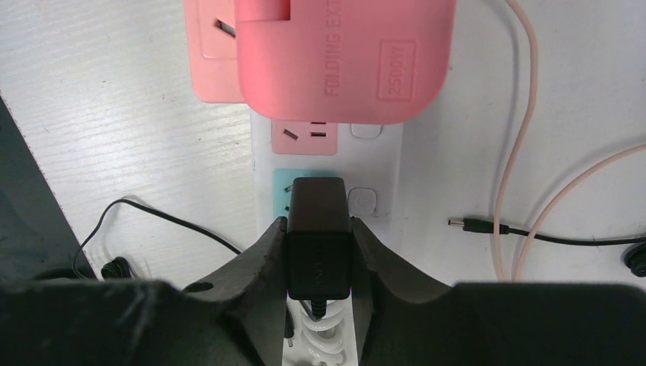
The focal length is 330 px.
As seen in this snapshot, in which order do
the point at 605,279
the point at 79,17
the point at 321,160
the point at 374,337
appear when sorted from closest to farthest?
the point at 374,337, the point at 321,160, the point at 79,17, the point at 605,279

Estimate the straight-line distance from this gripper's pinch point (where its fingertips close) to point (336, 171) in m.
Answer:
0.023

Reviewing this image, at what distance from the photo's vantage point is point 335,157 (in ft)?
0.493

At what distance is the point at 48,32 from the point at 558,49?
0.289m

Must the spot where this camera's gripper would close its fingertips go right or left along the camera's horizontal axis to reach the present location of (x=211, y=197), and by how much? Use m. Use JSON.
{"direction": "left", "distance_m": 0.072}

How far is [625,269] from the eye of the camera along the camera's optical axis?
0.208 meters

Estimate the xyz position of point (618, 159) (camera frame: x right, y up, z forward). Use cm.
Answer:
(17.1, 1.1, 18.9)

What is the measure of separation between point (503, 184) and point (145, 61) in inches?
8.86

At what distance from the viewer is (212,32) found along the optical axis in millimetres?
97

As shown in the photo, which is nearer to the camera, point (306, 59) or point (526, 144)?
point (306, 59)

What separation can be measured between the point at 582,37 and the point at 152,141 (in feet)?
0.827

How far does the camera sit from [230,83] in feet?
0.334

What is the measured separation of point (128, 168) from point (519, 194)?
25.0cm

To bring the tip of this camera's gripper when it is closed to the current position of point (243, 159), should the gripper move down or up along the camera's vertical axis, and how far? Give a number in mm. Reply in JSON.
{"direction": "up", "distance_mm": 31}

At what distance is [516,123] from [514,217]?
0.194 ft

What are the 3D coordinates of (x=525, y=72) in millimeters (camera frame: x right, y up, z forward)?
(111, 58, 179)

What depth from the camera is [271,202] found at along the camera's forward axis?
0.155m

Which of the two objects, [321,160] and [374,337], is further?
[321,160]

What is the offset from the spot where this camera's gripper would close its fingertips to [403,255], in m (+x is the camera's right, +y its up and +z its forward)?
(0.055, -0.033, 0.070)

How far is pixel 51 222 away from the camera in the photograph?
23.7 centimetres

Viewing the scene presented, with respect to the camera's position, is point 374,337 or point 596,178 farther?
point 596,178

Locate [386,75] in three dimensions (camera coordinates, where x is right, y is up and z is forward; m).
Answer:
(0.016, 0.026, 0.081)

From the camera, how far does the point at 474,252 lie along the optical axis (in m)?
0.214

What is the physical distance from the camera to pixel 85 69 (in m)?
0.199

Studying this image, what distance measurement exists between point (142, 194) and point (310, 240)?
0.158 meters

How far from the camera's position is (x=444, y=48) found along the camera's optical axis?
3.19 inches

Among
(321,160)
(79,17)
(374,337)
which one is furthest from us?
(79,17)
